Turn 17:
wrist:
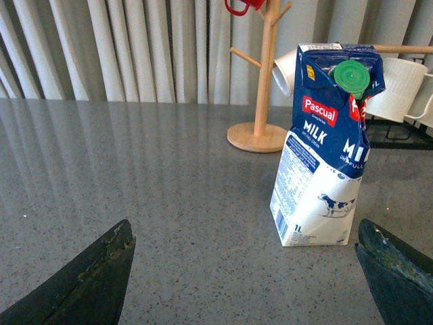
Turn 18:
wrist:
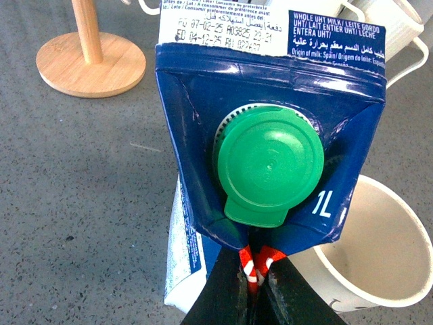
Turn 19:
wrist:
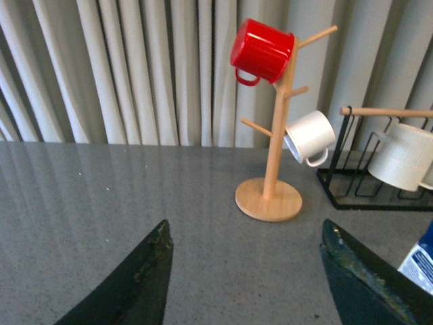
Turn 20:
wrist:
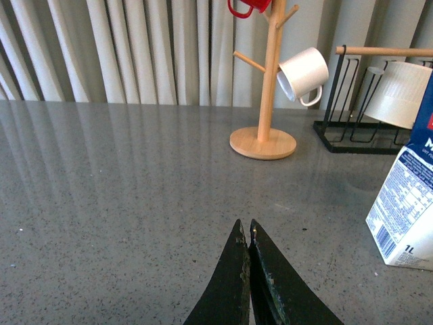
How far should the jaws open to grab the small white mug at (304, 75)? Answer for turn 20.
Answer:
Looks like 85 millimetres.
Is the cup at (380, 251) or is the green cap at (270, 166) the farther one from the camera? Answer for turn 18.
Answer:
The more distant is the cup.
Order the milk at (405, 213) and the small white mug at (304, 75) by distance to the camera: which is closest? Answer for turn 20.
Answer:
Closer: the milk
